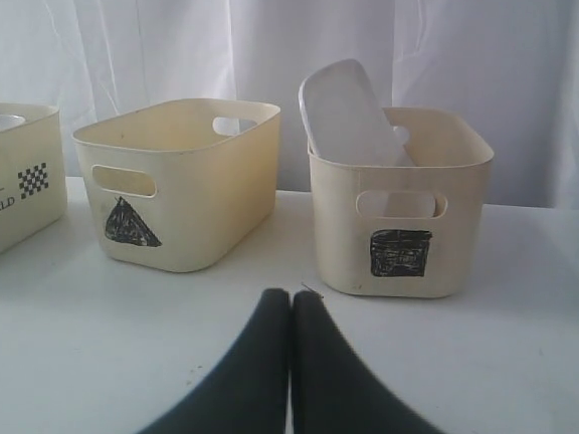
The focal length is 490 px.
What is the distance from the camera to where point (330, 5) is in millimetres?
683

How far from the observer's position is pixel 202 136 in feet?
2.37

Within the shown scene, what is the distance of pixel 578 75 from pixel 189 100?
52.9cm

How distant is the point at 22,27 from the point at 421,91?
63.6cm

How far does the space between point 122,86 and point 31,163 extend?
0.851ft

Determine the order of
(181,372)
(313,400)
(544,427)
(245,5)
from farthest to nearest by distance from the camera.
(245,5)
(181,372)
(544,427)
(313,400)

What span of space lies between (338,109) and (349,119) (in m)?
0.02

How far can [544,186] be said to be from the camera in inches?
29.20

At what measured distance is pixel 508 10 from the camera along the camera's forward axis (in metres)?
0.64

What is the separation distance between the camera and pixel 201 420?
6.9 centimetres

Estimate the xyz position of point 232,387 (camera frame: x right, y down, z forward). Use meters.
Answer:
(-0.009, 0.026, 0.078)

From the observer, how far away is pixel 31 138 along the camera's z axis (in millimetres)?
585

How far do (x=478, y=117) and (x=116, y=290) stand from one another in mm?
540

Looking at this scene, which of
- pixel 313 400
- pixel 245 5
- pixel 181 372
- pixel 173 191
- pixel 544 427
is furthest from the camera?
pixel 245 5

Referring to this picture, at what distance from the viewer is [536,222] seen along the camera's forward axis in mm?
622

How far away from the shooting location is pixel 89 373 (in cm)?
40.8

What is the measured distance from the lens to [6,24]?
0.79m

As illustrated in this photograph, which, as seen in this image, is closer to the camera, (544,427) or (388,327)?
(544,427)

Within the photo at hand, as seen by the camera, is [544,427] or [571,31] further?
[571,31]

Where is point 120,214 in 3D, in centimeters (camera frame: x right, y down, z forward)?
(-17.9, -0.3, 52.5)

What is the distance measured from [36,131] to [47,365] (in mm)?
301

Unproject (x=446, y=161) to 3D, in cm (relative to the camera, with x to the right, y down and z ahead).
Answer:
(19.3, -6.9, 60.6)
